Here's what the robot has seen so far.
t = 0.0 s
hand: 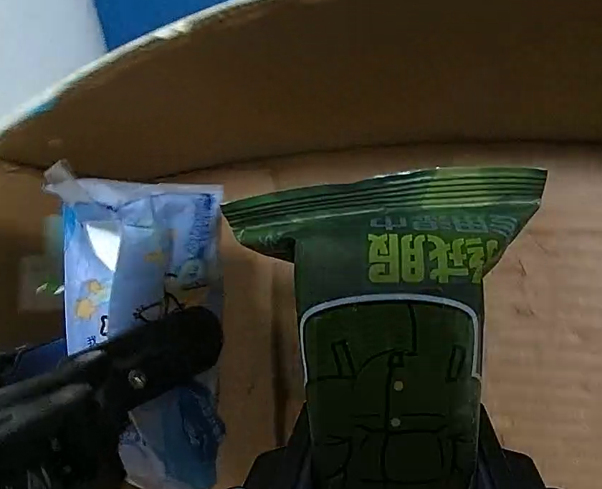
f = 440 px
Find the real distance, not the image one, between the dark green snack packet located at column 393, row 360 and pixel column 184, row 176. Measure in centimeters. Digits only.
17.0
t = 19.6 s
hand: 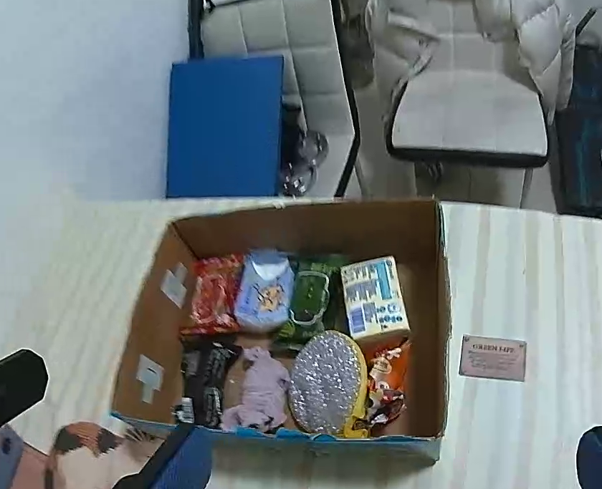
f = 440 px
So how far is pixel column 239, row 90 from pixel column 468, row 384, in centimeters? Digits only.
86.2
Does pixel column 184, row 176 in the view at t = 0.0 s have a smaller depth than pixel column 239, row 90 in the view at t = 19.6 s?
Yes.
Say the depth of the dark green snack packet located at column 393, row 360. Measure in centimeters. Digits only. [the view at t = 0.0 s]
8.4
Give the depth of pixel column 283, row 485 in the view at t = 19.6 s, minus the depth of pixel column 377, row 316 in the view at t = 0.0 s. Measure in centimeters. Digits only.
32.7
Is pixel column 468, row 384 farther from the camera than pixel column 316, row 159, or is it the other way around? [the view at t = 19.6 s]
pixel column 316, row 159
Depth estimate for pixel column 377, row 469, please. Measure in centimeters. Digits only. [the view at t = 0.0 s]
8.2
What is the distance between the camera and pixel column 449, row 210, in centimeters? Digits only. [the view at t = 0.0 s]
8.5
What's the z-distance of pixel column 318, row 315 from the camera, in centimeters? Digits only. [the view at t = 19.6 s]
47.1
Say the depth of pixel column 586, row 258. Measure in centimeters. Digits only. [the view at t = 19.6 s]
46.3
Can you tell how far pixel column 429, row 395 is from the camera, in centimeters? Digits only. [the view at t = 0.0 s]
8.1
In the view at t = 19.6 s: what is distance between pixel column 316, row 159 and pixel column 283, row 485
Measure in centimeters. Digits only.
85.2
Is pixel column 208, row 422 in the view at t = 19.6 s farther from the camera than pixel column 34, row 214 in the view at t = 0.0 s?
Yes.
